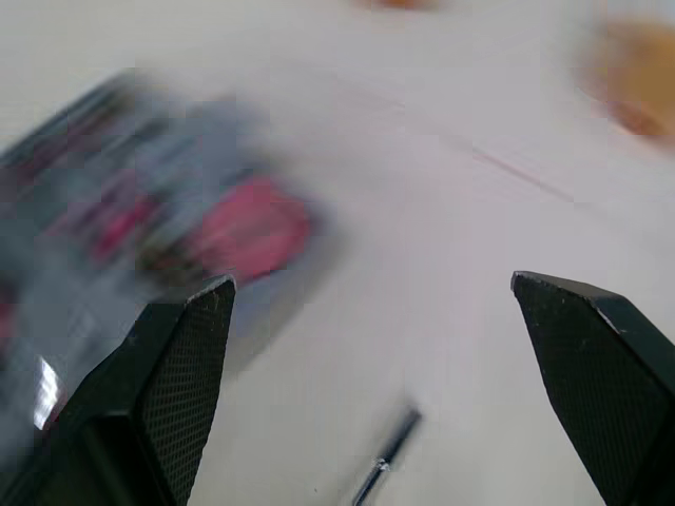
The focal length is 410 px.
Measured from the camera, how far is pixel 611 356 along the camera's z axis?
6.6 cm

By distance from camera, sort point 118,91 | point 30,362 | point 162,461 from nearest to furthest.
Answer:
point 162,461, point 30,362, point 118,91

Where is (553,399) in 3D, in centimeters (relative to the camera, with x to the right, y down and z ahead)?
(4.4, 3.0, 8.4)

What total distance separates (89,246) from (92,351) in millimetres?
65

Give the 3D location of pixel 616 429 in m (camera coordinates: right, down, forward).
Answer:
(0.044, 0.028, 0.065)

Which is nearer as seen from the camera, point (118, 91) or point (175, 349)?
point (175, 349)

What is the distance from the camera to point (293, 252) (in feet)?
0.796

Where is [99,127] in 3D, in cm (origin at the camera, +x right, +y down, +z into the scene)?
(-17.0, -9.0, 29.2)

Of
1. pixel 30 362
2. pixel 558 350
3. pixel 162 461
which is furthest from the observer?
pixel 30 362

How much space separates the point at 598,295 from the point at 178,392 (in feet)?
0.248

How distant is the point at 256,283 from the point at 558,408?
0.177m

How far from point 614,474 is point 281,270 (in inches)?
7.54

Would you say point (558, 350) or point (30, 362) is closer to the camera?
point (558, 350)

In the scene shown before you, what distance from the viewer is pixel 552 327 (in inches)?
3.35

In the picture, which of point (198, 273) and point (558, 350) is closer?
point (558, 350)

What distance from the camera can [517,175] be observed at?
28.7 cm

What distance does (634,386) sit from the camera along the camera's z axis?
0.061 m

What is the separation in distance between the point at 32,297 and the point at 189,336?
220mm

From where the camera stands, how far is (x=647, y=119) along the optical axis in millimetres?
309

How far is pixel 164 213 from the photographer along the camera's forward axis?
0.835 feet

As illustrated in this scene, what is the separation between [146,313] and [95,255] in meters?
0.205

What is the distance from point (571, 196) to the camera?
27.9 cm

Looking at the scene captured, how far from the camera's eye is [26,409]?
0.682 feet
